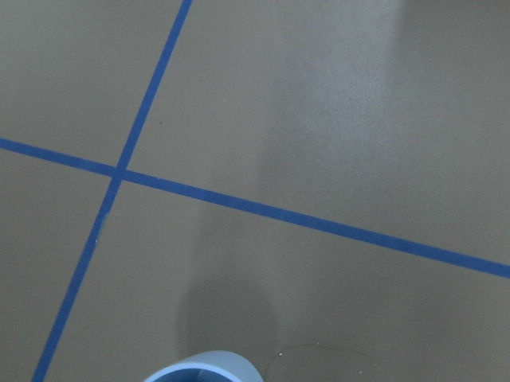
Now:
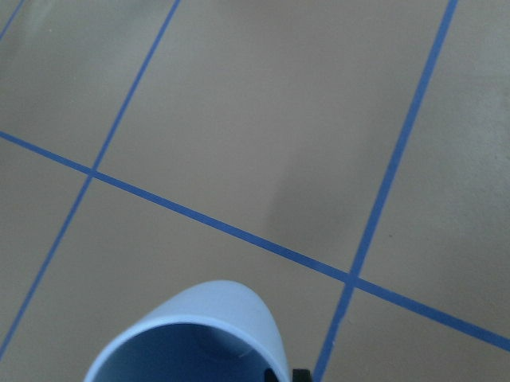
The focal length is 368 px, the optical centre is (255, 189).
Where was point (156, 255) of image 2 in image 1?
out of view
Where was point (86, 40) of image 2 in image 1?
out of view
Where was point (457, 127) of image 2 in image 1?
out of view
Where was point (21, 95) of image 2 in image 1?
out of view
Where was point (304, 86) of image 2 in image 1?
out of view
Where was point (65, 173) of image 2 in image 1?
out of view
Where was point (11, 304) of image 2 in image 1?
out of view
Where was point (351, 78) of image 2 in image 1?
out of view
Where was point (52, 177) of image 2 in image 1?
out of view
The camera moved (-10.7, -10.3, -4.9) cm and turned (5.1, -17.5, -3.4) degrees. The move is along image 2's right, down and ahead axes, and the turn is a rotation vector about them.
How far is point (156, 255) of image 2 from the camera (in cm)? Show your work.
Same point in image 1: out of view, so can't triangulate
Estimated depth ≈ 44.4 cm
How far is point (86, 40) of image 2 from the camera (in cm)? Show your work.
Same point in image 1: out of view, so can't triangulate
Estimated depth ≈ 60.1 cm
